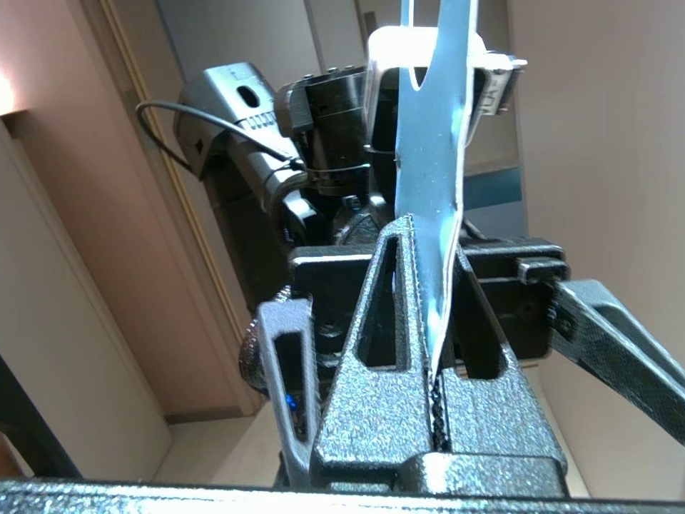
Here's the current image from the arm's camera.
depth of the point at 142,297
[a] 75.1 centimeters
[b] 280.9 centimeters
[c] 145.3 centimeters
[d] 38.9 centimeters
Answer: [c]
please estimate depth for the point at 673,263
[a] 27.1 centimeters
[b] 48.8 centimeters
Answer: [b]
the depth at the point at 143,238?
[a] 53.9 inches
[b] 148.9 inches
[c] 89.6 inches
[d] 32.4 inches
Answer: [a]
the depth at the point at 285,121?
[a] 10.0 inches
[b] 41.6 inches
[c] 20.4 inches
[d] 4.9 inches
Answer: [a]
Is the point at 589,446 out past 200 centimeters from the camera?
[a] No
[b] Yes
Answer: [a]
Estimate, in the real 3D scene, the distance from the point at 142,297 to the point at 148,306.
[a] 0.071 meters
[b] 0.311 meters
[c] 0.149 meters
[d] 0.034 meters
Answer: [d]
